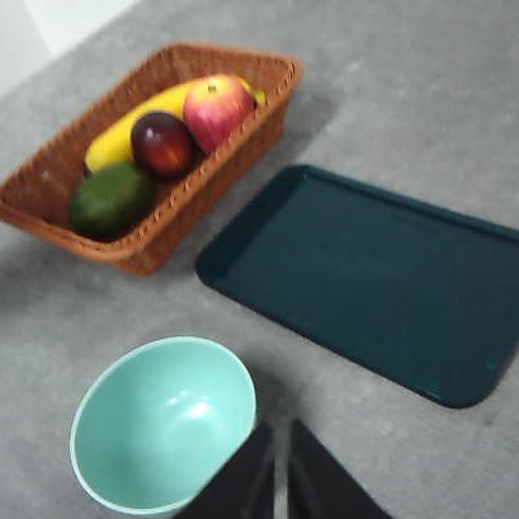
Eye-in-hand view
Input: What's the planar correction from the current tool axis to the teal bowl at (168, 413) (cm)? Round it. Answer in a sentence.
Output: It's 8 cm to the left and 15 cm down in the gripper's frame.
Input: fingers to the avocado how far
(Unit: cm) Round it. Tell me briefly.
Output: About 43 cm.
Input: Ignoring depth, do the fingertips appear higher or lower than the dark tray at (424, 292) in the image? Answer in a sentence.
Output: In the image, the fingertips appear lower than the dark tray at (424, 292).
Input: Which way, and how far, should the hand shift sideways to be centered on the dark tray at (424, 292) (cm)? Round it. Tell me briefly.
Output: 11 cm to the right.
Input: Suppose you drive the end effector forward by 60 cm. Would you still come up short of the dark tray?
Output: no
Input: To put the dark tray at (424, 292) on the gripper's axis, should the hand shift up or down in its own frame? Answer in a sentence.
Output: For pointing at the dark tray at (424, 292), the required vertical shift in the gripper frame is down.
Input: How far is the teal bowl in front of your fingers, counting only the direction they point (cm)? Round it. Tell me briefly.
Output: About 25 cm along the axis.
